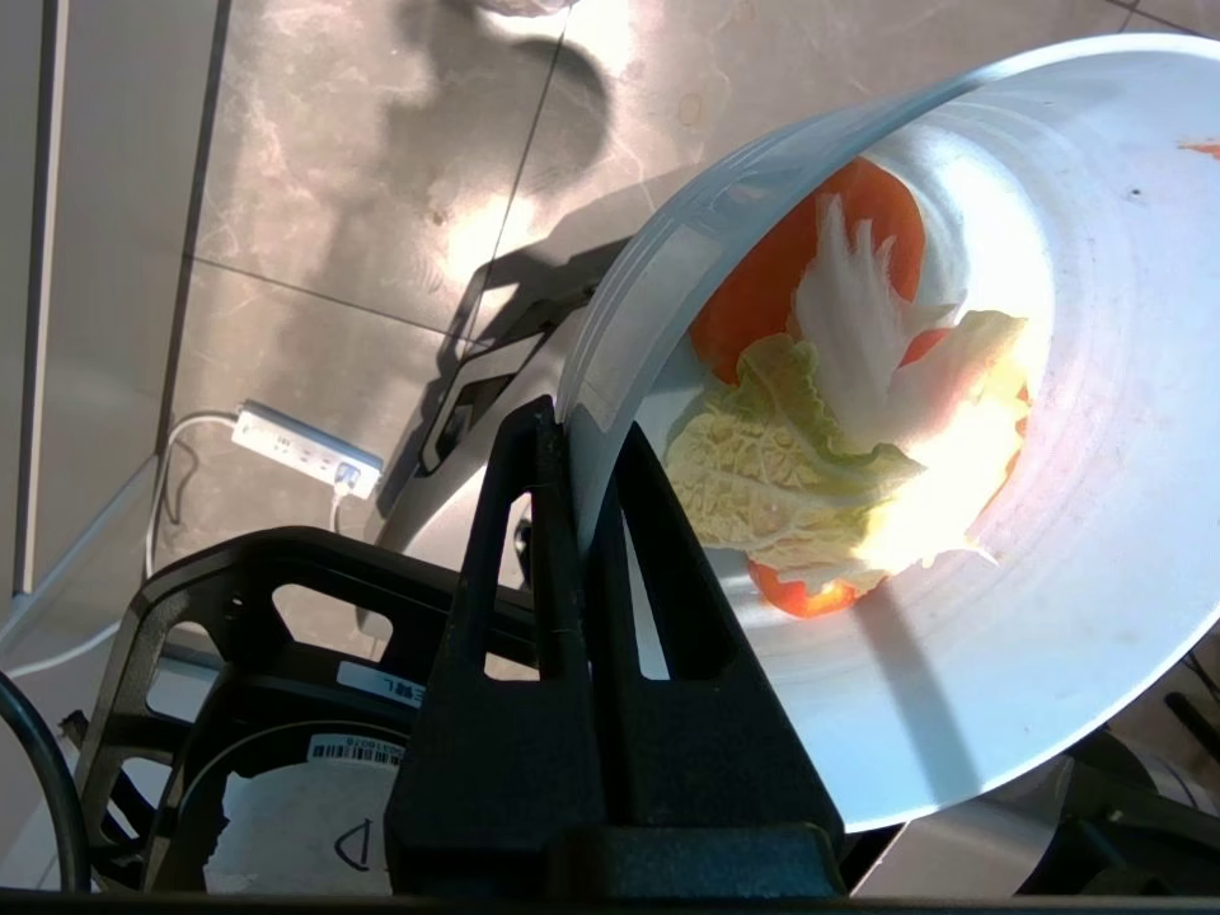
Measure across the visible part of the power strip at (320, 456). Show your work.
True size ≈ 21.0 cm
Endpoints: (238, 419), (377, 482)
Size in pixels = sqrt((377 - 238)^2 + (482 - 419)^2) = 153 px
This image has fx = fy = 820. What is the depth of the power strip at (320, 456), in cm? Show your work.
Depth = focal length * true size / size in pixels = 820 * 21.0 / 153 = 112.5 cm
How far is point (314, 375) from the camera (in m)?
1.124
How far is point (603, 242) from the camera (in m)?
1.017
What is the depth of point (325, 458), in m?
1.160
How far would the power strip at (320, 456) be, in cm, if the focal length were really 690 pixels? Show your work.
Depth = focal length * true size / size in pixels = 690 * 21.0 / 153 = 94.7 cm
